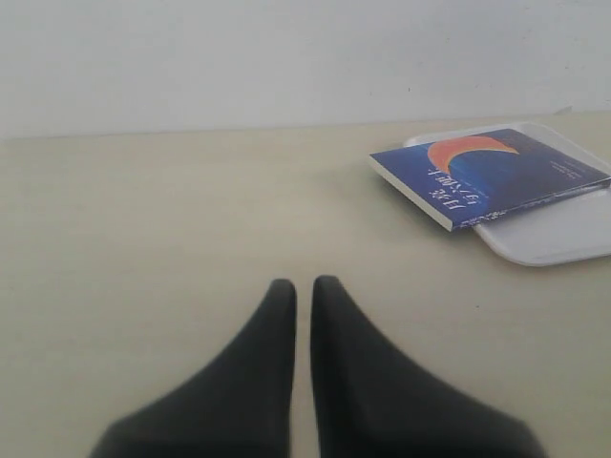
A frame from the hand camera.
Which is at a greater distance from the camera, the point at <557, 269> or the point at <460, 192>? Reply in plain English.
The point at <460, 192>, I'd say.
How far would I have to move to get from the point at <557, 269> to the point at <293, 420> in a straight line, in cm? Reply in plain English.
Looks like 25.7 cm.
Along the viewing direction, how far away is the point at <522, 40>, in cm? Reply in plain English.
Approximately 61.4 cm.
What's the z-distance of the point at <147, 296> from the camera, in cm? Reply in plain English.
Maybe 39.5 cm.
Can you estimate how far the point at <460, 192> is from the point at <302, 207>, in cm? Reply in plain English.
roughly 16.1 cm
